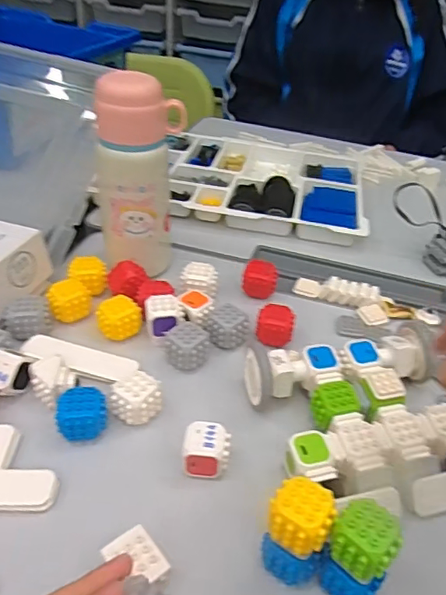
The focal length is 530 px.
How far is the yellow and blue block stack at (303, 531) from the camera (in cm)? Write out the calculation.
Edges: (311, 480), (279, 580)
Real size ≈ 6.7 cm
Size in the image = √((311 - 279)² + (580 - 480)²) = 105 px
Depth = focal length × real size / size in the image = 530 × 6.7 / 105 = 33.8 cm
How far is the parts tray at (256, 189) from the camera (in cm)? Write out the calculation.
Edges: (168, 172), (362, 203)
Real size ≈ 29.2 cm
Size in the image = √((362 - 168)² + (203 - 172)²) = 196 px
Depth = focal length × real size / size in the image = 530 × 29.2 / 196 = 79.0 cm
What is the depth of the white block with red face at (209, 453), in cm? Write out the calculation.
Edges: (206, 421), (206, 478)
Real size ≈ 4.4 cm
Size in the image = 478 - 421 = 57 px
Depth = focal length × real size / size in the image = 530 × 4.4 / 57 = 40.9 cm
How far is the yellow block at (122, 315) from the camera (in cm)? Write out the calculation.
Edges: (96, 318), (143, 318)
Real size ≈ 4.5 cm
Size in the image = 143 - 96 = 47 px
Depth = focal length × real size / size in the image = 530 × 4.5 / 47 = 50.7 cm
